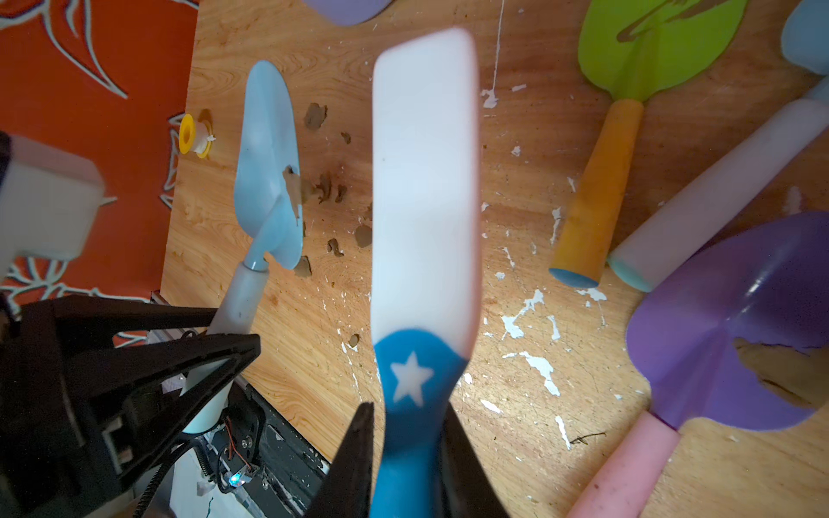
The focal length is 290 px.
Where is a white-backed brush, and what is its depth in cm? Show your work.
Position in the image: (424, 179)
Edge pixels: (372, 272), (481, 273)
Size in pixels = √((481 - 372)² + (273 - 272)²) = 109 px
Real size ≈ 2.6 cm
Distance = focal length × real size / size in pixels = 290 × 2.6 / 109 = 6.9 cm
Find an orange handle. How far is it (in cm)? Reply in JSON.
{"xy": [602, 192], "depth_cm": 15.9}
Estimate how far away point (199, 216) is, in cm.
47.4
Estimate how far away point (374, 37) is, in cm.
28.5
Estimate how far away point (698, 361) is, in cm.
15.5
